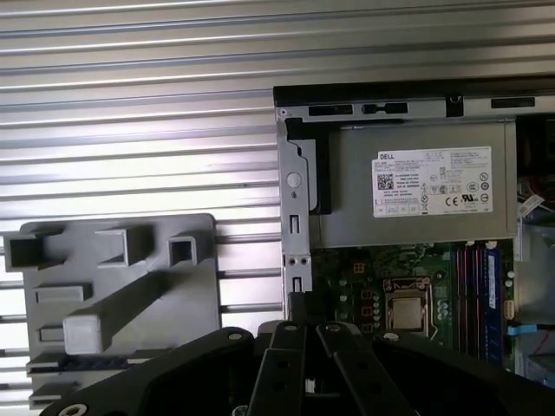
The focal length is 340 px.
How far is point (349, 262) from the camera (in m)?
0.366
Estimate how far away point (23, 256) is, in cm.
35.8
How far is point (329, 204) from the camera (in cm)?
21.2
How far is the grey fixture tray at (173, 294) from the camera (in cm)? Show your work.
True span ≈ 21.7 cm
Edge pixels: (27, 315), (218, 304)
Span in the image = √((218 - 27)² + (315 - 304)²) = 191 px
Distance from the camera = focal length · true span / span in the image = 340 · 21.7 / 191 = 38.6 cm
